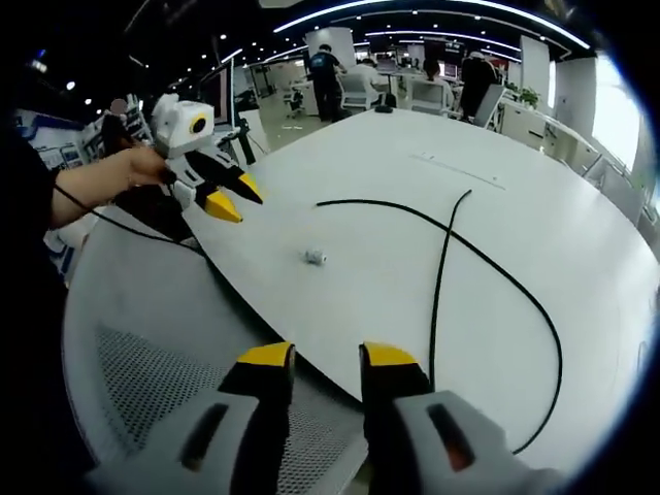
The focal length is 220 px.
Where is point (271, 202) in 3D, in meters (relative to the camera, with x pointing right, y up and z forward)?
(-0.136, 0.114, 0.486)

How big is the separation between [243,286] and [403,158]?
515 mm

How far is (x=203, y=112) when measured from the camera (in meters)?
0.20

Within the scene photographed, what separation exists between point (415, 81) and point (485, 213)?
226.8 cm

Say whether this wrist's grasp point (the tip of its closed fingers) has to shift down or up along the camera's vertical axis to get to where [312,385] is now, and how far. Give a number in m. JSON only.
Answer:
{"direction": "down", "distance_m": 0.100}

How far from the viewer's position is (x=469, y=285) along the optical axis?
272 millimetres

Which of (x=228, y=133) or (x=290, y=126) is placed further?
(x=290, y=126)

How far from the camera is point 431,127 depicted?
0.72m

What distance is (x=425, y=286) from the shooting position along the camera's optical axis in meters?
0.29

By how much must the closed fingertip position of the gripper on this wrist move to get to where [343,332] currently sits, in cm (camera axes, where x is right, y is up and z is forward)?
(1.4, -4.2, 13.9)

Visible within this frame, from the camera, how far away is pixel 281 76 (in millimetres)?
4040

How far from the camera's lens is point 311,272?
335 millimetres

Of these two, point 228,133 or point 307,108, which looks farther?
point 307,108

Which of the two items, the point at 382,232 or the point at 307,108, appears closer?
the point at 382,232

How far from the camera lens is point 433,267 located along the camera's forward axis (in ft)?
1.00

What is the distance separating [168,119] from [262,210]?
0.32 metres

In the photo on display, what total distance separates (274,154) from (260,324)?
0.62m

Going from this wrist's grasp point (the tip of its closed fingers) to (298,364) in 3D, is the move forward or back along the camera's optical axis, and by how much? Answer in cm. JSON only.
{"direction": "forward", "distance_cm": 12.6}

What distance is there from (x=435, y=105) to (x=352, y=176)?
210.0 centimetres

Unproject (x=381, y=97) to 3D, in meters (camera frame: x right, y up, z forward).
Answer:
(0.656, 1.985, 2.240)

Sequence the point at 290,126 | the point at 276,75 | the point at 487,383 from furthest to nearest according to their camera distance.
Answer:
the point at 276,75, the point at 290,126, the point at 487,383

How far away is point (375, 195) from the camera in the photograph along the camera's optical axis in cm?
44.2

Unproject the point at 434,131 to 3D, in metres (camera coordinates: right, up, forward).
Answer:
(0.408, 0.469, 0.687)

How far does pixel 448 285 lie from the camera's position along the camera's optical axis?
281 millimetres

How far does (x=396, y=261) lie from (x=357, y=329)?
123mm

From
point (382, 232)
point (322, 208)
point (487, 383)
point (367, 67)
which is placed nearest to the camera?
point (487, 383)

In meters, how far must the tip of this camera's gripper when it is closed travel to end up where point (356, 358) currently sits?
0.14
